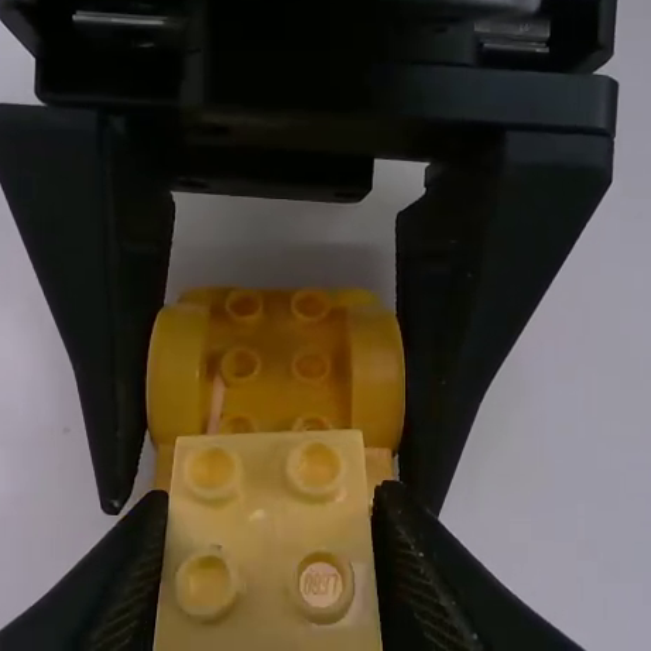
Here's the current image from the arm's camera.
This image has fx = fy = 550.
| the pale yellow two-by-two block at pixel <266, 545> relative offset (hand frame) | left 0.0 inches, down 0.0 inches, back 0.2 inches |
